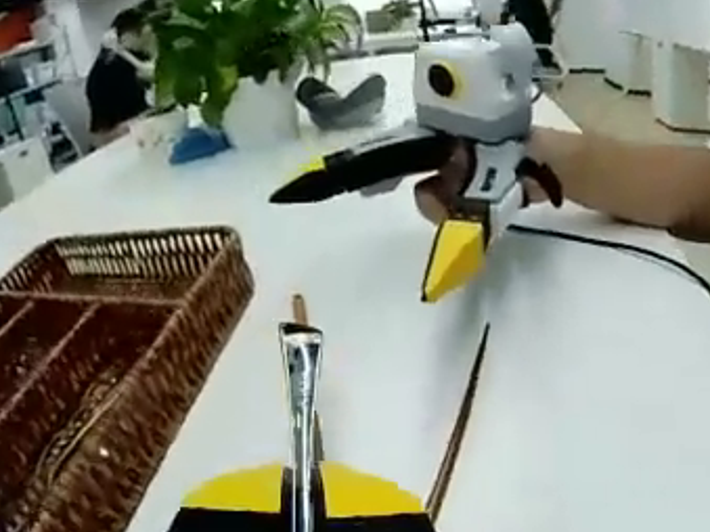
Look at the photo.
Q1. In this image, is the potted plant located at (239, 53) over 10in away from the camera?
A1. yes

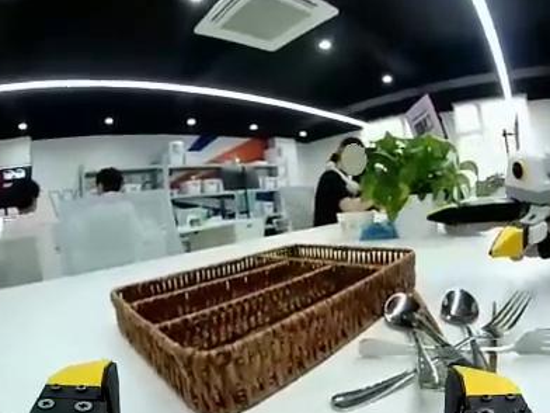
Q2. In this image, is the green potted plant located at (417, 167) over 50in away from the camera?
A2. no

